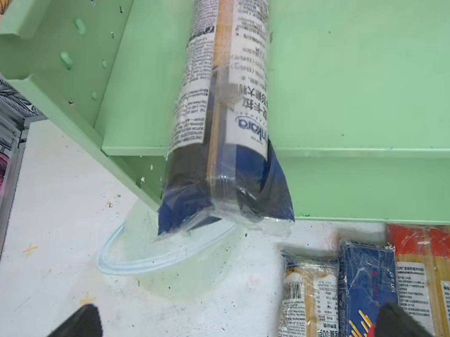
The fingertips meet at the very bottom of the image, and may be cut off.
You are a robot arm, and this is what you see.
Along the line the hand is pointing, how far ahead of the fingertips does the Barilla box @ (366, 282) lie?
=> roughly 19.8 centimeters
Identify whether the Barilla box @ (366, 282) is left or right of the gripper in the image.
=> right
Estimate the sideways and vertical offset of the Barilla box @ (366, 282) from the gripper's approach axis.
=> 16.7 centimeters to the right; 20.8 centimeters down
